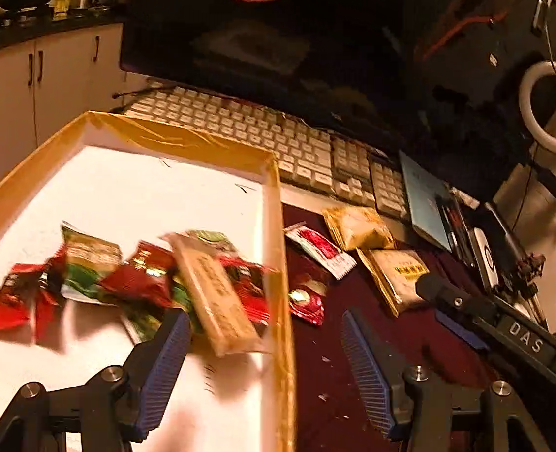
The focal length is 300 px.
In this image, the depth of the black monitor at (329, 10) is roughly 0.328 m.
The z-distance from the camera to the gold-rimmed white tray at (34, 168) is 0.204 m.
Of the long tan biscuit pack at (215, 300) and the white keyboard at (260, 133), the one in front from the camera's view is the long tan biscuit pack.
The surface at (476, 305) has a depth from the camera of 0.135 m.
Looking at the surface at (118, 51) and the surface at (406, 145), what sits nearer the lens is the surface at (406, 145).
